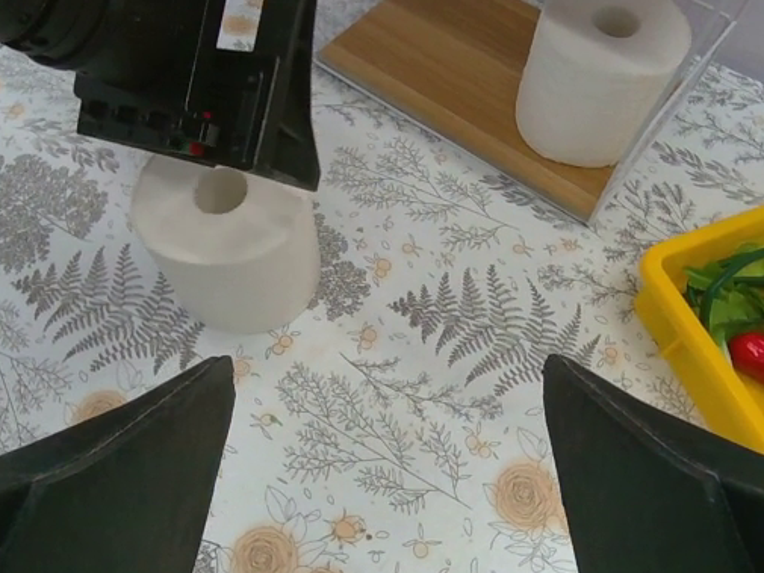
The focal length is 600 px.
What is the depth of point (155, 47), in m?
0.24
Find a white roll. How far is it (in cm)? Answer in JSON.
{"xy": [611, 38], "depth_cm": 42.1}
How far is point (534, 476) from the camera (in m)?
0.39
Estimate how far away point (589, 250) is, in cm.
47.4
